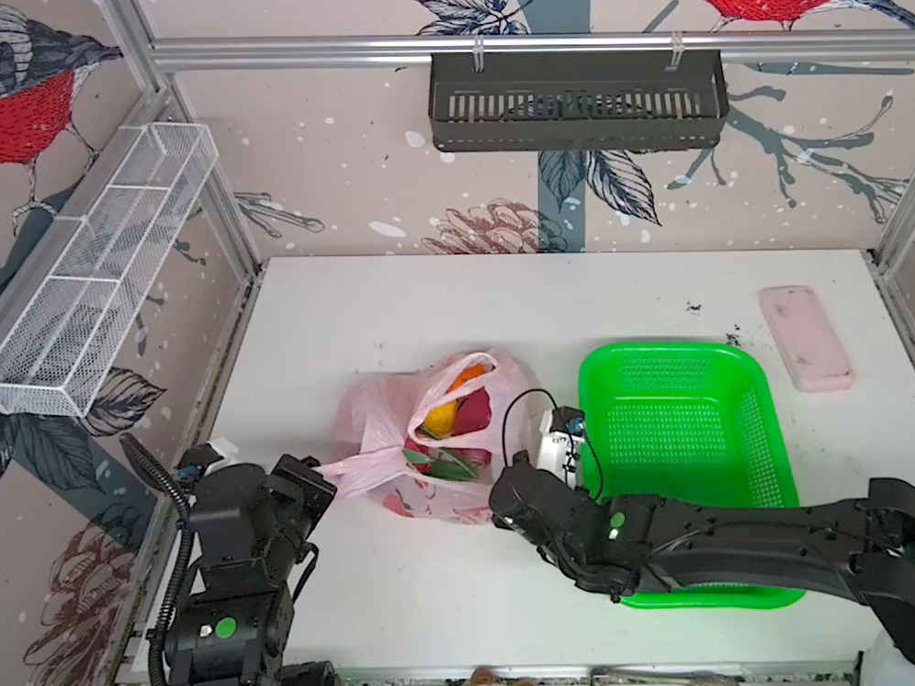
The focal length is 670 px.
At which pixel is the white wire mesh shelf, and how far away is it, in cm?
(83, 292), 77.9 cm
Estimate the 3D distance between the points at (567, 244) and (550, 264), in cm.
5.0
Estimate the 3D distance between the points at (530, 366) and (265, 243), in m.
0.581
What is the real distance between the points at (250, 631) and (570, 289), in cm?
84.4
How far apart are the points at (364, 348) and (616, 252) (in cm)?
50.5
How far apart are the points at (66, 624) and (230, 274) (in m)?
0.650
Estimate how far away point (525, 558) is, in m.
0.884
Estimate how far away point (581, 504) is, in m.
0.632
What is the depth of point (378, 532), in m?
0.885
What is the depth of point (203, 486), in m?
0.570
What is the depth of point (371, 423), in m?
0.790
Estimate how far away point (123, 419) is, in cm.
92.3
